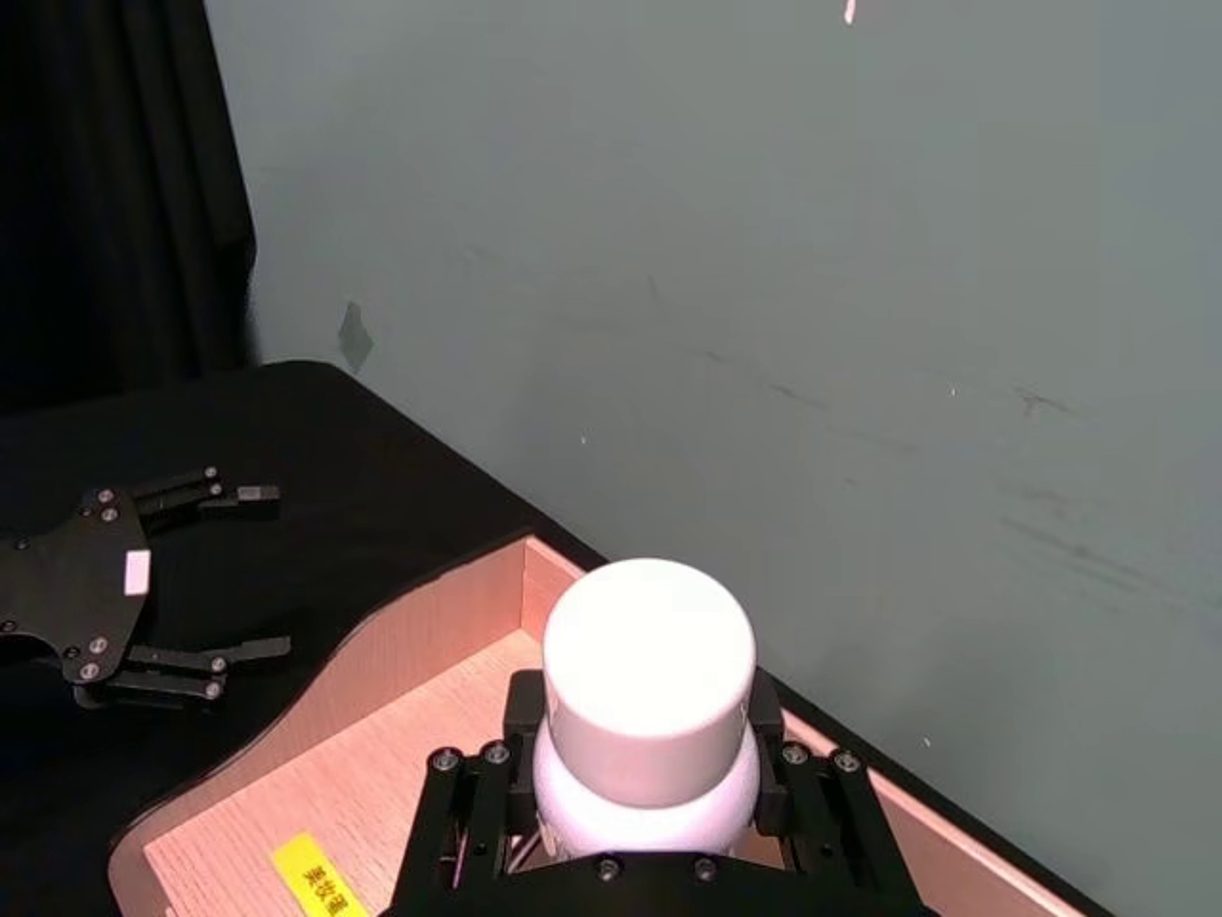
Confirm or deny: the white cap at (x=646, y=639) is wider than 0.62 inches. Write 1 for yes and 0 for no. 1
